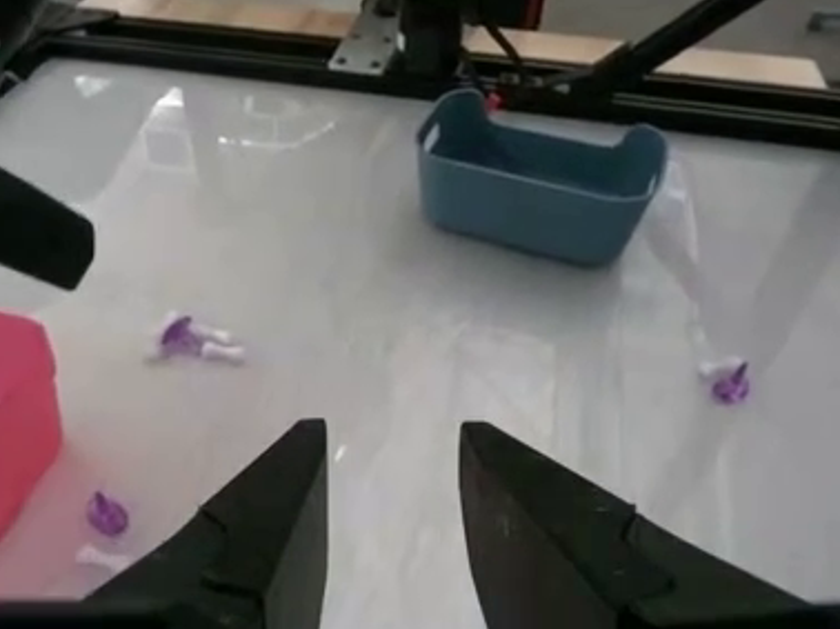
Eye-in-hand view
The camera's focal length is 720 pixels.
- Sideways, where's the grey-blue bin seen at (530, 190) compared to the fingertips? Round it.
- It's 11 cm right.
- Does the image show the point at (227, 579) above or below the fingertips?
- In the image, the point at (227, 579) is below the fingertips.
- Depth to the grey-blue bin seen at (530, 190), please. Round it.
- Maybe 43 cm.
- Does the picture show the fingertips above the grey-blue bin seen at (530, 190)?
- No.
